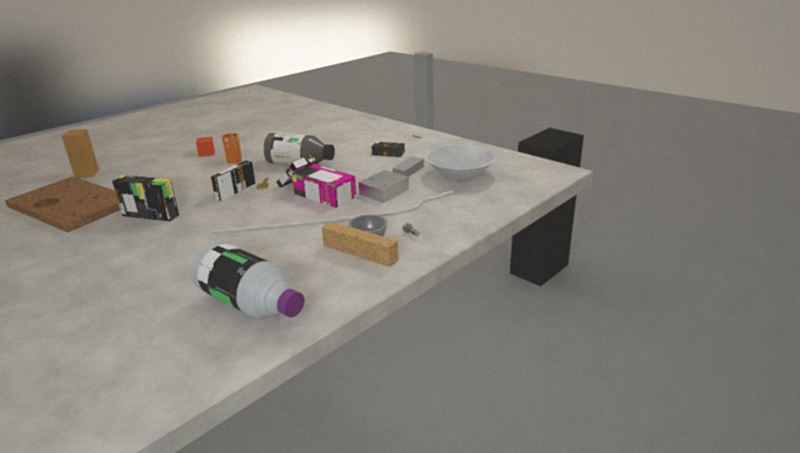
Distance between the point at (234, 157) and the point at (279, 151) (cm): 11.0
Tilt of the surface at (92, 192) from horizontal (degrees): 1
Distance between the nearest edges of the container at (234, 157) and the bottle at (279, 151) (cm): 6.6
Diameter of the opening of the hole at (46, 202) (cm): 4.0
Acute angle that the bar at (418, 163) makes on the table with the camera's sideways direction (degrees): 58
